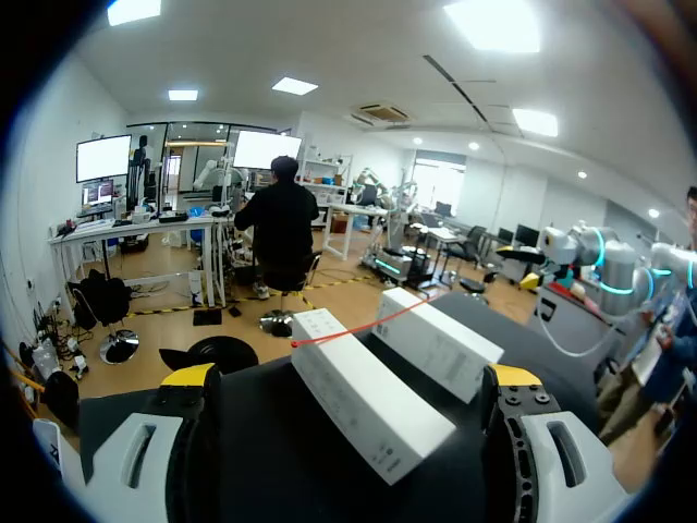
Which sits in front relative to the camera, the spot at pixel (402,86) or the spot at pixel (331,250)?
A. the spot at pixel (402,86) B. the spot at pixel (331,250)
A.
Along the viewing direction, how far away is the spot at pixel (329,98)?
A. 5.02 m B. 3.17 m
B.
Is the spot at pixel (257,384) nearer to the camera than the spot at pixel (478,338), or the other way round?
A. the spot at pixel (478,338) B. the spot at pixel (257,384)
B.
Compute the depth of the spot at pixel (401,300) in camera coordinates.
A. 0.48 m B. 0.90 m C. 0.25 m D. 1.72 m
A.
